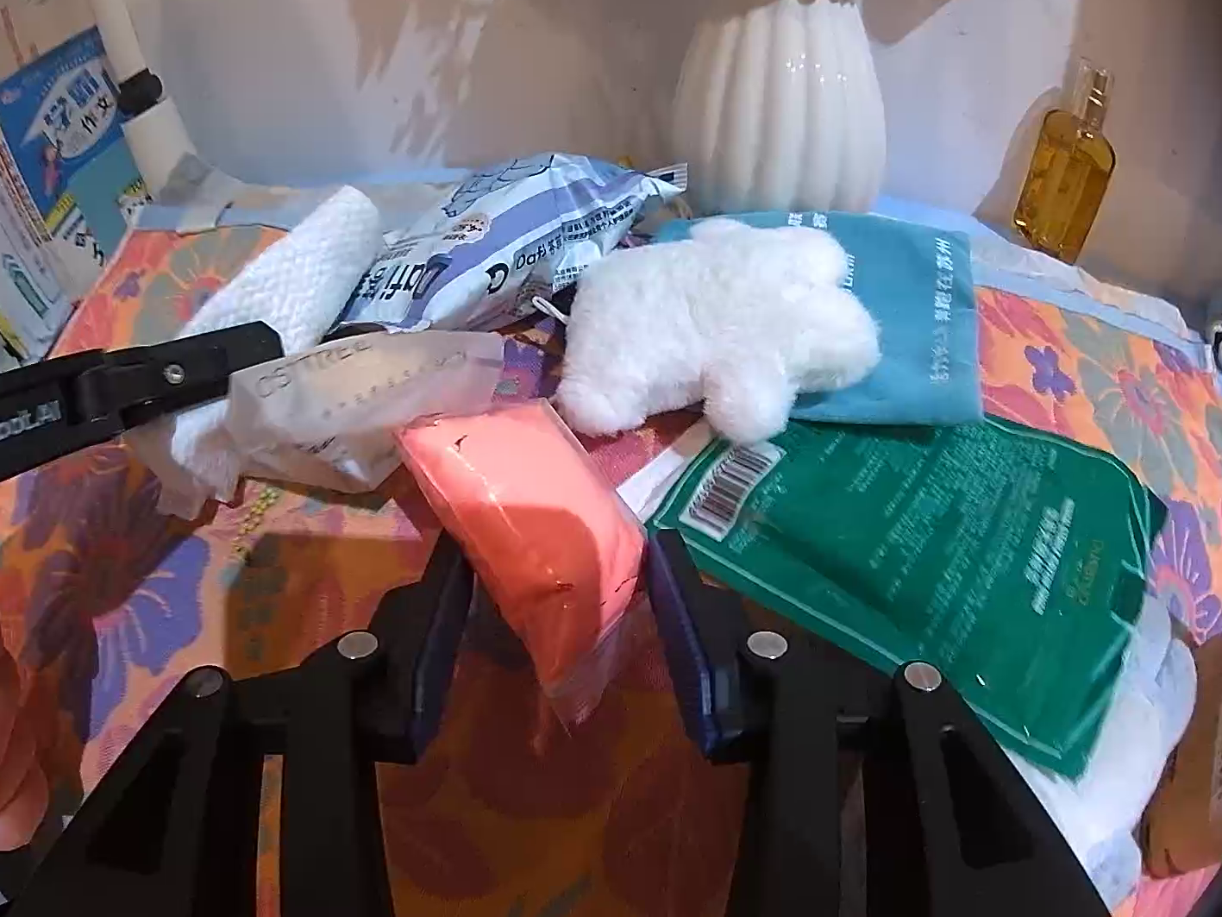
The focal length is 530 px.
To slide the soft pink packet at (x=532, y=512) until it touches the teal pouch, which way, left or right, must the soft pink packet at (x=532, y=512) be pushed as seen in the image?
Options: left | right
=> right
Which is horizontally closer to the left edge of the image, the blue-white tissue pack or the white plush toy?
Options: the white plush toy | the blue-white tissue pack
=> the blue-white tissue pack
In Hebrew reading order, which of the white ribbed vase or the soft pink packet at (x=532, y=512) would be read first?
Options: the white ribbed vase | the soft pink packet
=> the white ribbed vase
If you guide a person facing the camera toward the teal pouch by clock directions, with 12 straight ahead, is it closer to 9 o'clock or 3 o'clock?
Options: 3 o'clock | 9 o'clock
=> 9 o'clock
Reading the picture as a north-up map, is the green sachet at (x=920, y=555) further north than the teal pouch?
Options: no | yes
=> no
